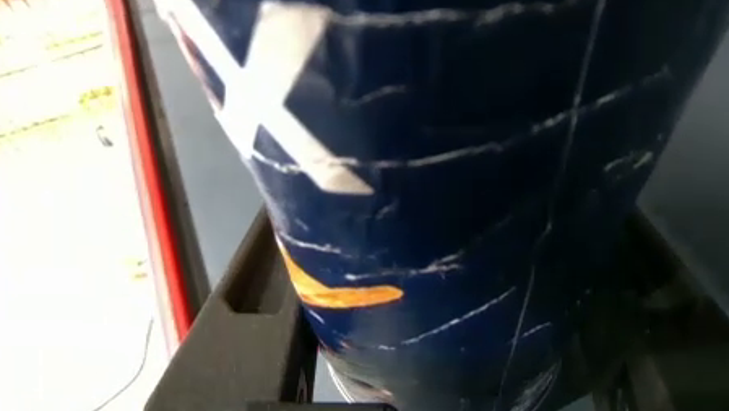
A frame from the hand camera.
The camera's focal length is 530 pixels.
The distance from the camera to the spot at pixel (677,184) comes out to 17.3 centimetres.
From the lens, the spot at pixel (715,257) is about 15.8 centimetres away.
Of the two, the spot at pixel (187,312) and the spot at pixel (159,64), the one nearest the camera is the spot at pixel (187,312).
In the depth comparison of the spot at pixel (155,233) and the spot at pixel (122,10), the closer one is the spot at pixel (155,233).
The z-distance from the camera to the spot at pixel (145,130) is 21.6 centimetres.
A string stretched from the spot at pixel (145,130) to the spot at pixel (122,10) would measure 8.2 centimetres.
